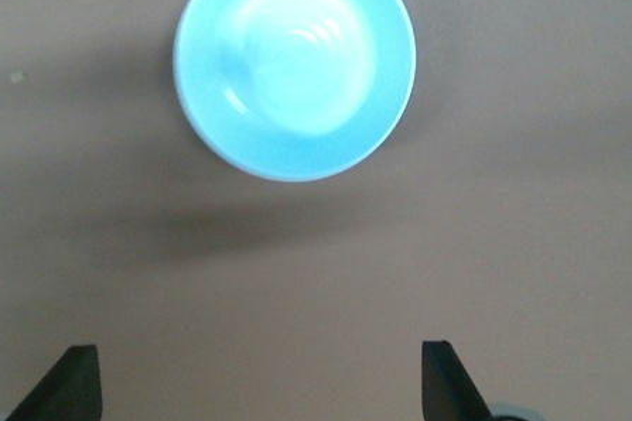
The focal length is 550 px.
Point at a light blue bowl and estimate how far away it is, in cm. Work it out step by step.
Location: (296, 54)
Endpoints: (174, 59), (414, 59)
Apparent span = 414 - 174 = 240 px
Physical span ≈ 12.7 cm
Depth = focal length · physical span / apparent span = 550 · 12.7 / 240 = 29.1 cm
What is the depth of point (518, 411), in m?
0.372
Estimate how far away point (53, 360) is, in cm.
35.3
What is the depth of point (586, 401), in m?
0.372
